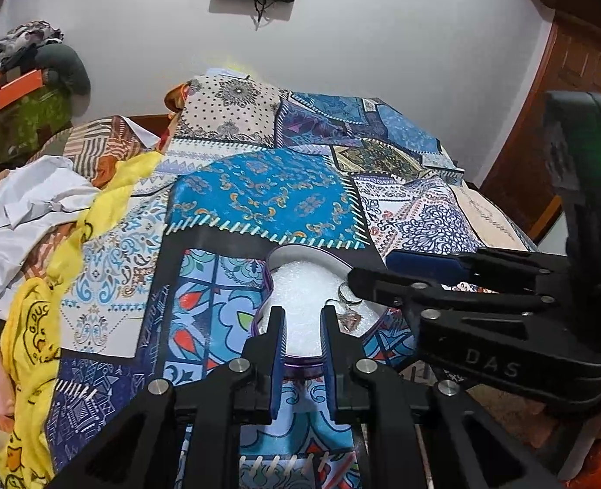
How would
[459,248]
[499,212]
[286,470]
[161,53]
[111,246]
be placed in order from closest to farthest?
[286,470] < [111,246] < [459,248] < [499,212] < [161,53]

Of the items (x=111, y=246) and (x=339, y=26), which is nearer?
(x=111, y=246)

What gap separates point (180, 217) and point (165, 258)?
4.7cm

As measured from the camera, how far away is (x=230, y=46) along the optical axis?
42.09 inches

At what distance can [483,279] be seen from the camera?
0.130 metres

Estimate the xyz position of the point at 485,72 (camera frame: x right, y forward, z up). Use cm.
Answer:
(130.4, 125.1, 122.7)

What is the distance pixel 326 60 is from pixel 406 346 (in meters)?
1.501

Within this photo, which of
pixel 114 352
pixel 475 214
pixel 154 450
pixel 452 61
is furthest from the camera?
pixel 452 61

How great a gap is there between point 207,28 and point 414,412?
1541 millimetres

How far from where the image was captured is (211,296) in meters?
0.203

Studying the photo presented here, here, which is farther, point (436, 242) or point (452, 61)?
point (452, 61)

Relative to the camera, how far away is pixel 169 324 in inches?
6.96

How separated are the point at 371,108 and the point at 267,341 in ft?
2.906

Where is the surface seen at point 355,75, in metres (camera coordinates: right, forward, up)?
(0.311, 1.295, 0.973)

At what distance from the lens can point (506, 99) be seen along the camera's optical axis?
4.597 feet

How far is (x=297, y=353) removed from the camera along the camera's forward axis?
16.3cm

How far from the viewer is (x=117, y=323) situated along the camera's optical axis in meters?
0.190

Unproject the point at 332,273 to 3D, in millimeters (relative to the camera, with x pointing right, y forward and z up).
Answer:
(26, 217, -24)

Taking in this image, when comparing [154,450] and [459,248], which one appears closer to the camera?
[154,450]

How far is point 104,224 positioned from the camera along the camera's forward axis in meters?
0.296

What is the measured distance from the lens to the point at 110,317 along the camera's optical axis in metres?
0.193

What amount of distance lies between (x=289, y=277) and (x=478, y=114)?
2.137 metres

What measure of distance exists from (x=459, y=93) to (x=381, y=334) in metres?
1.934
